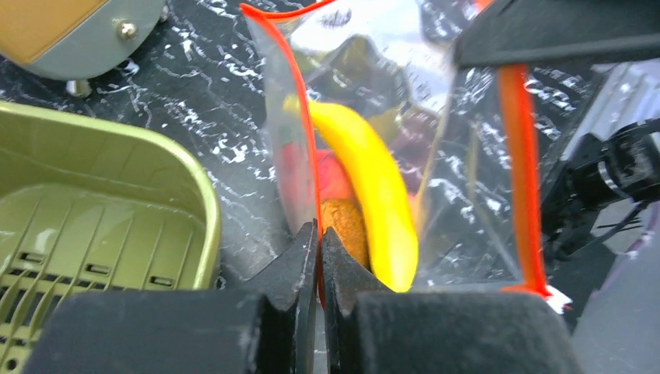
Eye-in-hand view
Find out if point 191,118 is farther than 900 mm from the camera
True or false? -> False
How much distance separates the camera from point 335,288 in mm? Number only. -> 79
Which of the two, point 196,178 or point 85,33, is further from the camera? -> point 85,33
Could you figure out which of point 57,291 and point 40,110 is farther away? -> point 57,291
